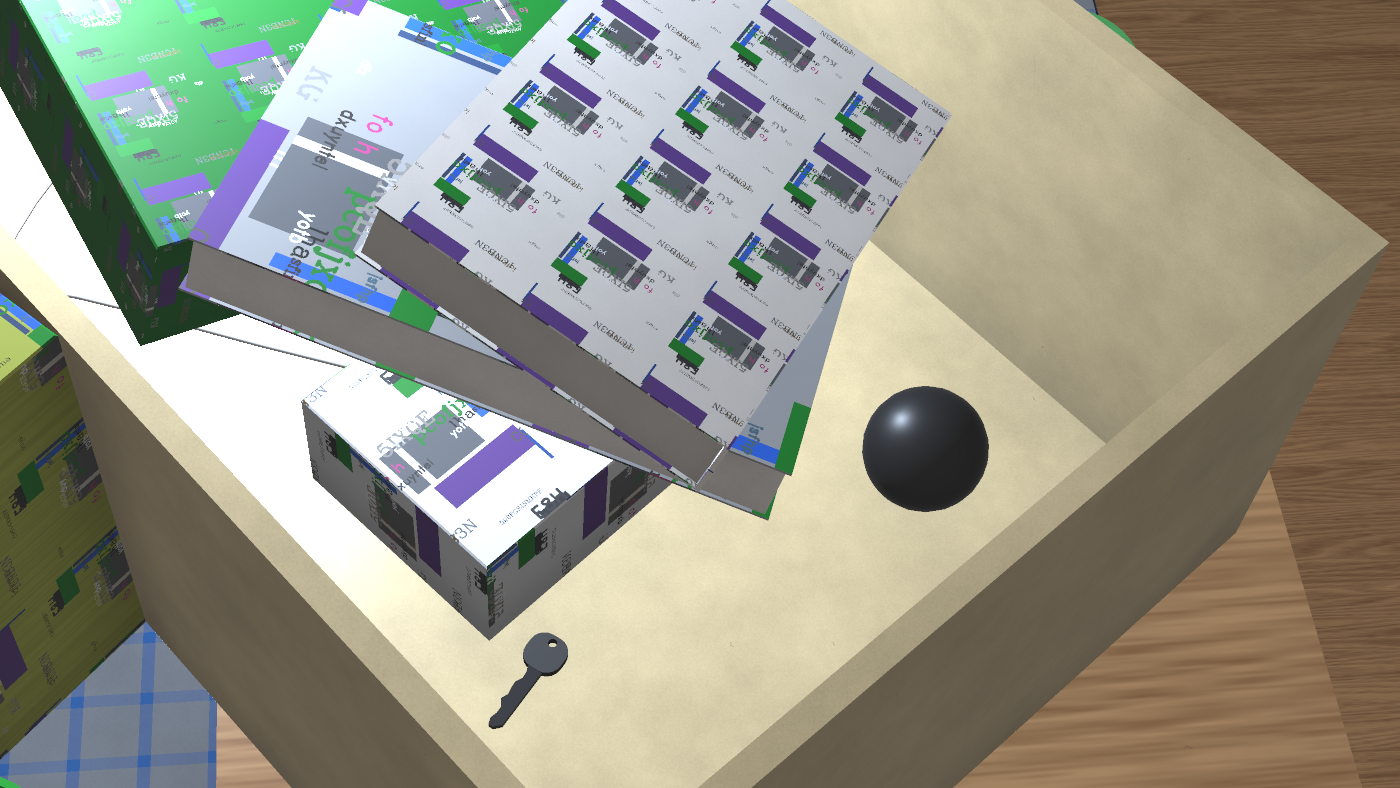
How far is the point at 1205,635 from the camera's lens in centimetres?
99.5

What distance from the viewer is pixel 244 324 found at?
105.1cm

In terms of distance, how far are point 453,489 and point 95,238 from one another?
0.588ft

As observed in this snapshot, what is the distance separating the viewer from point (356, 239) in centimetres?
82.6

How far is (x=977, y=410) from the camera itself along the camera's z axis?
105.0 cm

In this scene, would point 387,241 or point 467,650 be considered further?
point 467,650

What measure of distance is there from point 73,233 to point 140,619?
0.714 ft

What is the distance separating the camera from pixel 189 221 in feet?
2.838

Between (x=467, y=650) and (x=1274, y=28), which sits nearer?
(x=467, y=650)

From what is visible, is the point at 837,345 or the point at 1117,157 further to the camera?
the point at 837,345

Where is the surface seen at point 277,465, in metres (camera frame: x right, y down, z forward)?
(-0.192, 0.032, 1.009)

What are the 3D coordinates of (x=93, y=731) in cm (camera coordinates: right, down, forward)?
(-25.5, 14.2, 93.6)

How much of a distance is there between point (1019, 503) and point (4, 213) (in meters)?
0.506

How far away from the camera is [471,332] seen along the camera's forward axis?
2.639 feet

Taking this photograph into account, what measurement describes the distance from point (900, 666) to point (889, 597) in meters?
0.255

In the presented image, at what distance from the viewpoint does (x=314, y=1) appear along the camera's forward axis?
0.943 metres

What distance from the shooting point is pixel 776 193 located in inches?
33.96
